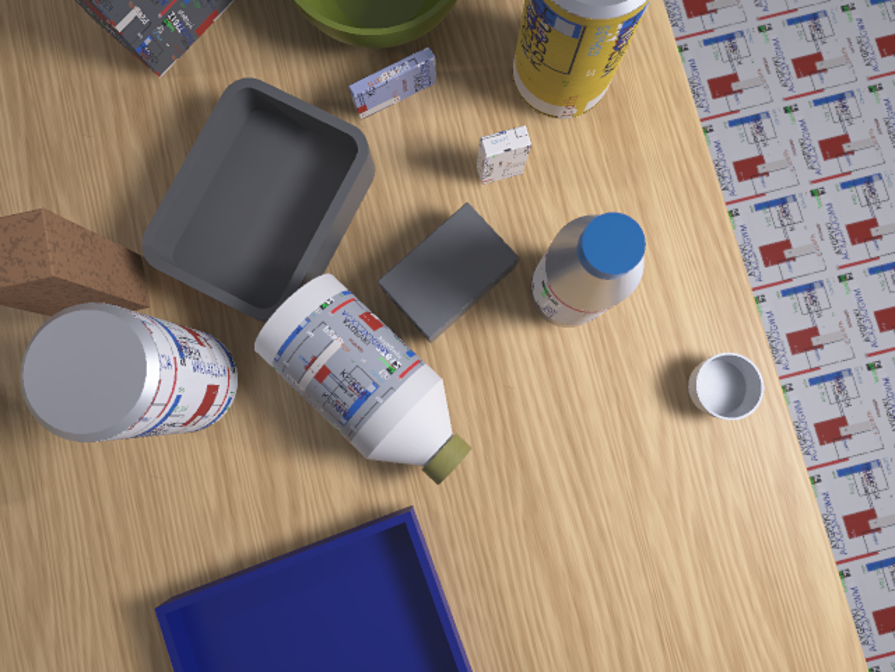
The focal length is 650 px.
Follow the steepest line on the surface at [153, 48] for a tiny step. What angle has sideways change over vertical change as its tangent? 0 degrees.
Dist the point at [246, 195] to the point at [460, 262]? 15.2cm.
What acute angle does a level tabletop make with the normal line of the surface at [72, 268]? 0 degrees.
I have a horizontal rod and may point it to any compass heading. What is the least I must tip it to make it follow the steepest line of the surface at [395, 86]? 89 degrees.
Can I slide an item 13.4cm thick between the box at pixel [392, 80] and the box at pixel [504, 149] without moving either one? No.
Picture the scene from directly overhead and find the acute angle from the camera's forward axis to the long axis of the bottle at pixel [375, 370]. 43 degrees.
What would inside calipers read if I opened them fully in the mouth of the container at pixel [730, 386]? 3.9cm.
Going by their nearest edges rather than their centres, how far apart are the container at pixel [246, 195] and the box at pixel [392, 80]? 1.7cm.
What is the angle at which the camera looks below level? 84 degrees.
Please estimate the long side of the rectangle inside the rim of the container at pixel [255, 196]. 12.1cm.
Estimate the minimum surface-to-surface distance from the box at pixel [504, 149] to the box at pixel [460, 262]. 2.3cm.
